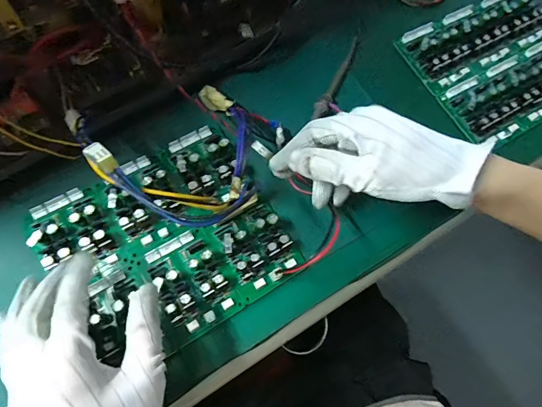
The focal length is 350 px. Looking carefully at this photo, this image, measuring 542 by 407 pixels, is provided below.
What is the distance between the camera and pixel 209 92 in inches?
14.21

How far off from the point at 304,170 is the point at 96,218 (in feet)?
0.66

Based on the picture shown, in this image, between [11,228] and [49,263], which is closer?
[49,263]

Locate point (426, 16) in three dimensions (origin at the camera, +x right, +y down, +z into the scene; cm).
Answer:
(20.4, -24.6, 47.6)

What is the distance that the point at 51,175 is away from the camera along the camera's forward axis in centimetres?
36.2

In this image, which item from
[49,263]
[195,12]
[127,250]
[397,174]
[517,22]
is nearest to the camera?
[397,174]

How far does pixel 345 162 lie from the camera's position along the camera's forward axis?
26.2 cm

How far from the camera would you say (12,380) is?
0.22 m

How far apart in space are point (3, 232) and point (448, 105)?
50.0cm

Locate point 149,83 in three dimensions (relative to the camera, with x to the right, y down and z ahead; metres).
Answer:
(-0.121, -0.119, 0.343)

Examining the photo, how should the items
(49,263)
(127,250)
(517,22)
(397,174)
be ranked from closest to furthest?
1. (397,174)
2. (49,263)
3. (127,250)
4. (517,22)

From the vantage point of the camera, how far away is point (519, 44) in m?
0.47

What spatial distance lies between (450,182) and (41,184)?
37.8cm

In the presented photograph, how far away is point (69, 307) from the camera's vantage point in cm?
22.0

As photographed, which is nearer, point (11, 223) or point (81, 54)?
point (81, 54)

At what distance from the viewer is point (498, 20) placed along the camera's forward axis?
457 mm

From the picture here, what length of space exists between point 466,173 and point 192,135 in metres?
0.25

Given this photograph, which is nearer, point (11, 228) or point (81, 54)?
point (81, 54)

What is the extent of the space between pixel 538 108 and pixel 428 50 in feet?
0.49

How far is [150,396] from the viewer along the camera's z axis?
220 millimetres

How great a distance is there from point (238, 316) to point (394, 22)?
0.40 m

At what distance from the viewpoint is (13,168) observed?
343mm

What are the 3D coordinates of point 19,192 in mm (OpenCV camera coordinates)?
(-257, -12, 346)
